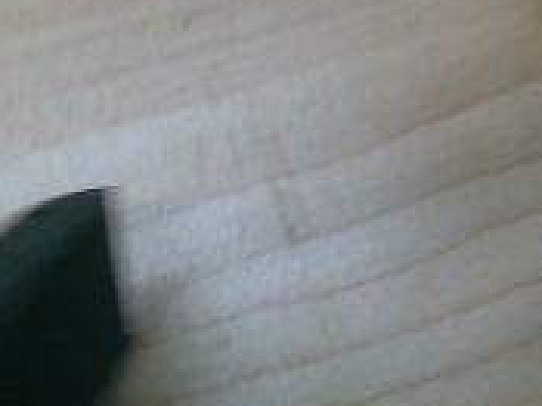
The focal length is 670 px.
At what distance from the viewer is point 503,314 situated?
101 millimetres

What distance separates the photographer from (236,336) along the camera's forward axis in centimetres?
10.4

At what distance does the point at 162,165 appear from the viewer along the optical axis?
0.391 feet

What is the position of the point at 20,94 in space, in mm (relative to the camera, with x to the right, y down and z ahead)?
(-45, -19, 129)

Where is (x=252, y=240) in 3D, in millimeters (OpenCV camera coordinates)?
(-3, 6, 111)

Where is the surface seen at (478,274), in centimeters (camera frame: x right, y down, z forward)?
(3.4, 1.1, 10.5)

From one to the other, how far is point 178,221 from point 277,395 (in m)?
0.034

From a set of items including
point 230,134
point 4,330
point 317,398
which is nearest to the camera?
point 4,330

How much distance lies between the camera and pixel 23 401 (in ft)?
0.227

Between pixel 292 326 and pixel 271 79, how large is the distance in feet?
0.153

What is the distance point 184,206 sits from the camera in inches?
4.54

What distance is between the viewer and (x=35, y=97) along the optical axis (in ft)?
0.420

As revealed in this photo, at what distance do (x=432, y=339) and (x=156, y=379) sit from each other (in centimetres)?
4.3

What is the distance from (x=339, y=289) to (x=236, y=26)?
0.056 m

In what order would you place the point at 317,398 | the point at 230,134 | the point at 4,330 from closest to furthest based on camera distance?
the point at 4,330
the point at 317,398
the point at 230,134

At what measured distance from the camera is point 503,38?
124 mm

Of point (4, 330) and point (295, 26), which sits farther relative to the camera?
point (295, 26)

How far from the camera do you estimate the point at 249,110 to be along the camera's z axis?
12.3cm

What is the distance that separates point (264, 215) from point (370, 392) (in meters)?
0.034

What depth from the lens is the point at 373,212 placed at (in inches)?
4.39

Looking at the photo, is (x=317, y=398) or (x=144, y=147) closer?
(x=317, y=398)

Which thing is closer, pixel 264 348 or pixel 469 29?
pixel 264 348

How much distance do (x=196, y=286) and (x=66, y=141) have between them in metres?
0.037
